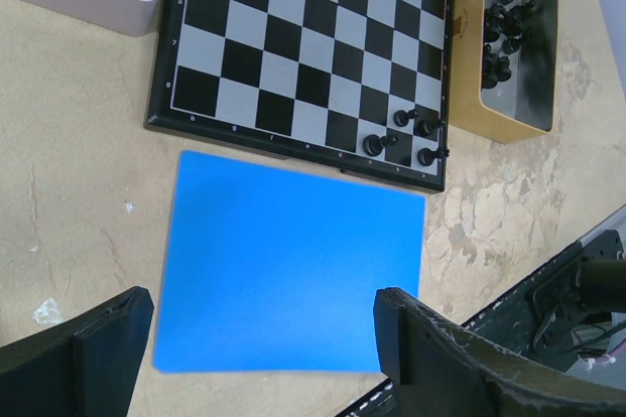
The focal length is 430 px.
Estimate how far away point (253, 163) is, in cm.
34.2
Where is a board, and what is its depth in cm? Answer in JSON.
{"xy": [297, 57], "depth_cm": 35.1}
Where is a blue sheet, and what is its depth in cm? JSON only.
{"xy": [291, 242], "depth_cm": 35.1}
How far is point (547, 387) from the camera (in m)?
0.068
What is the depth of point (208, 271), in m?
0.321
